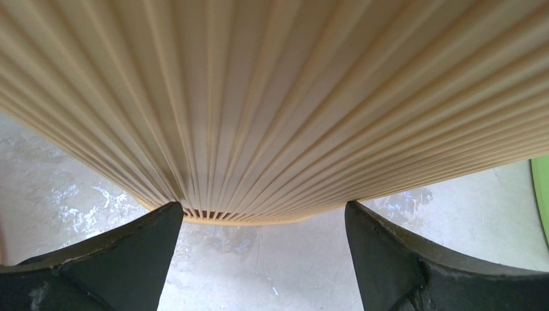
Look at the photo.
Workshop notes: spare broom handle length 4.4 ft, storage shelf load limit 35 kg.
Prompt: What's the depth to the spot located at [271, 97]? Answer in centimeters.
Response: 5.9 cm.

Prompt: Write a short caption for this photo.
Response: Ribbed tan object close up above gripper fingers

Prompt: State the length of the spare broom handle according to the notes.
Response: The spare broom handle is 4.4 ft long.

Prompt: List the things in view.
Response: Ribbed tan object, two black gripper fingers, grey surface, green object at the edge

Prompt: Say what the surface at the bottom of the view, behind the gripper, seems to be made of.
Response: It looks like smooth, scuffed concrete or a similar hard grey material.

